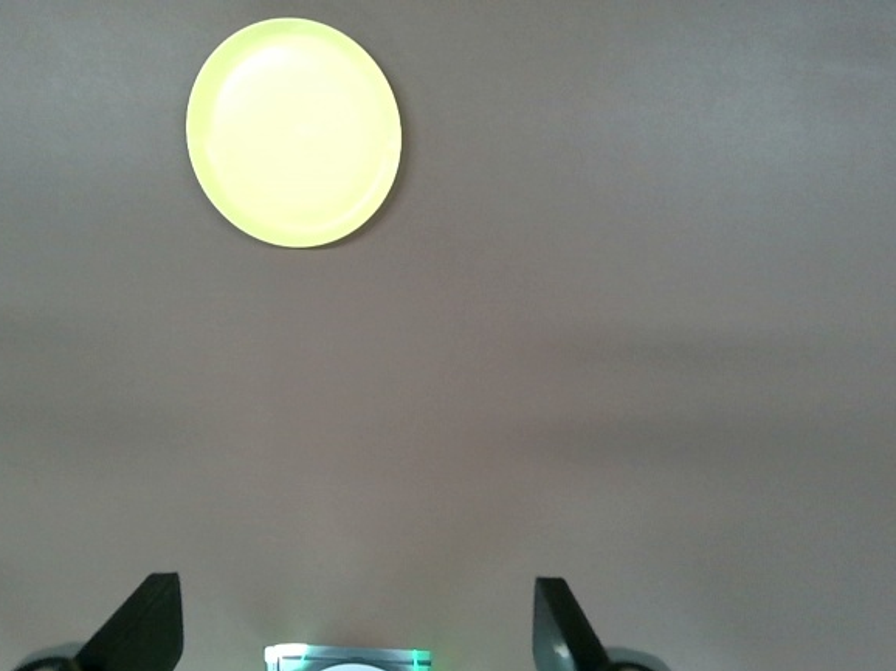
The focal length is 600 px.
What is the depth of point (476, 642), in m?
0.695
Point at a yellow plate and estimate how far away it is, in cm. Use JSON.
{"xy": [292, 112], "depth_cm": 52.1}
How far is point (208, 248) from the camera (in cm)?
56.2
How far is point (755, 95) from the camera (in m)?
0.514
